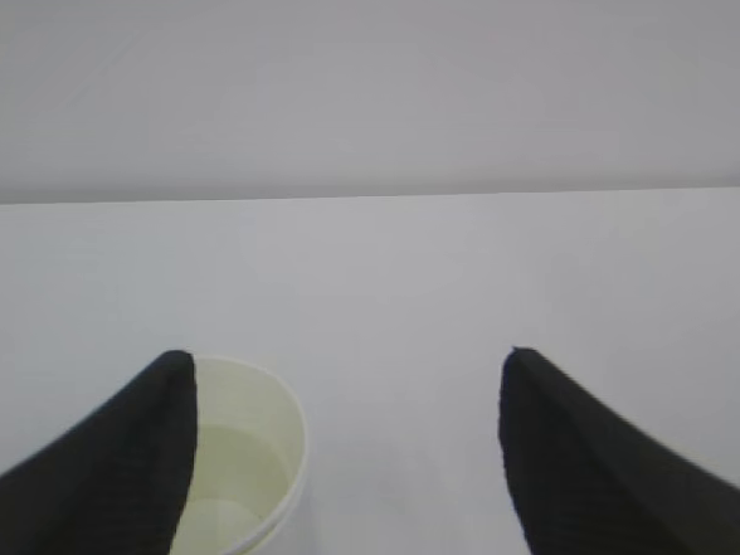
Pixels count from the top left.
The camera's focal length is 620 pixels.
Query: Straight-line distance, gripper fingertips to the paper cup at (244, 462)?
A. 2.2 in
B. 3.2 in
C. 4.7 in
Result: C
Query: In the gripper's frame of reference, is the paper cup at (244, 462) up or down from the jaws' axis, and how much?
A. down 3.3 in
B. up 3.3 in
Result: A
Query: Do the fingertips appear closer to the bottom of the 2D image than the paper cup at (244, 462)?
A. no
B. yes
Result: A
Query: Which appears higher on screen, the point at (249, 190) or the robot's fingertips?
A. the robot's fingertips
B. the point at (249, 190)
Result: B
